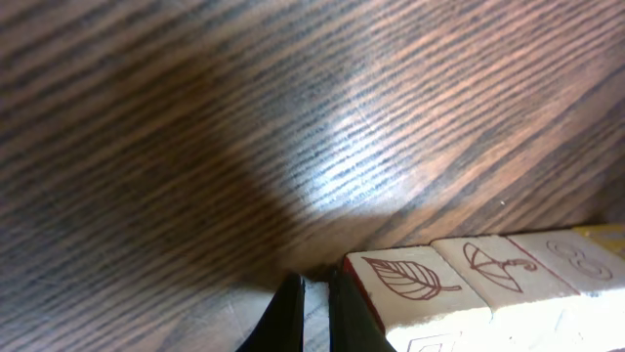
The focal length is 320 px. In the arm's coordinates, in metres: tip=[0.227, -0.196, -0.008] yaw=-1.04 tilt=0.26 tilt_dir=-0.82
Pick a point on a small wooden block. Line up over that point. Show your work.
Small wooden block: pixel (528, 296)
Where the gripper would land: (307, 279)
Offset right in the picture ≈ 0.058 m
Offset up in the picture ≈ 0.003 m
Picture right, in the arm's axes = (cos(yaw), sin(yaw)) = (cos(-1.04), sin(-1.04)) = (0.506, -0.862)
Picture up, in the arm's axes = (-sin(yaw), cos(yaw)) = (0.862, 0.506)
Move = offset right · picture right + offset up · picture up = 0.058 · (0.506, -0.862) + 0.003 · (0.862, 0.506) = (0.032, -0.048) m
Target = tip + move = (0.227, -0.196) + (0.032, -0.048) = (0.259, -0.244) m
Distance to move = √(0.032² + (-0.048)²) = 0.058 m
Lined up before the move (within 0.02 m)? 0.058 ≥ 0.02, so no
